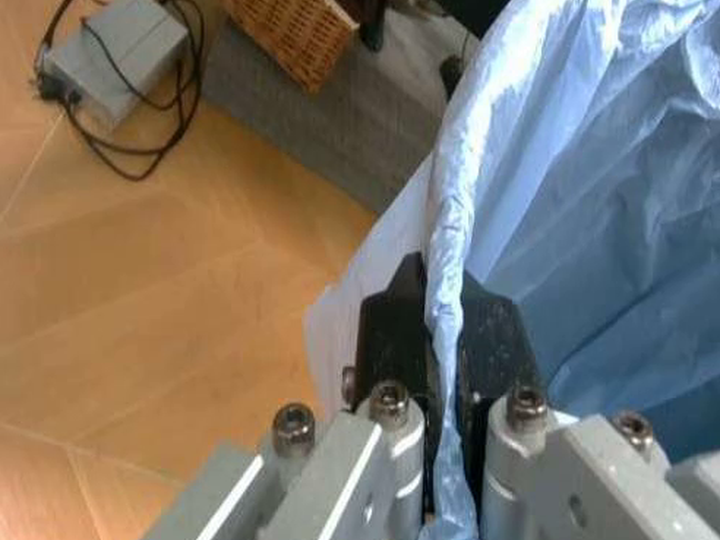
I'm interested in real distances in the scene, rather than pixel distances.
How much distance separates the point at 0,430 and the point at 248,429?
1.102ft

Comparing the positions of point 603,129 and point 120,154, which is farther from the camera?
point 120,154

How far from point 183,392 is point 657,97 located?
30.80 inches

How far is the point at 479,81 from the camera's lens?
104mm

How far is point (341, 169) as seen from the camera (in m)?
1.10

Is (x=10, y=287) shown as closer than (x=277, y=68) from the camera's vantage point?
Yes

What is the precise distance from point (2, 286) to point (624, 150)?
85.2 cm

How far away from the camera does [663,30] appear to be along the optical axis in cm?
13.4

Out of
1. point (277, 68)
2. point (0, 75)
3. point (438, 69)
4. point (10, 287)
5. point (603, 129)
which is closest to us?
point (603, 129)

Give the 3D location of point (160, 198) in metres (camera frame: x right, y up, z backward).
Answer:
(-0.373, 0.100, -0.912)

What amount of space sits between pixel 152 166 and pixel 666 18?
36.80 inches

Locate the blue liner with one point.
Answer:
[442,294]

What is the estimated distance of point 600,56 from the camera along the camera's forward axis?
0.13m

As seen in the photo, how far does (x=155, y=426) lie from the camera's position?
761mm

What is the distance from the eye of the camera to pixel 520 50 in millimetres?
107

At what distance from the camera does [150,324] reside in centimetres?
81.7

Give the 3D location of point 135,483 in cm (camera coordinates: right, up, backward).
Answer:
(-33.4, -23.9, -72.0)

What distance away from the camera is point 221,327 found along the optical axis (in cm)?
87.4
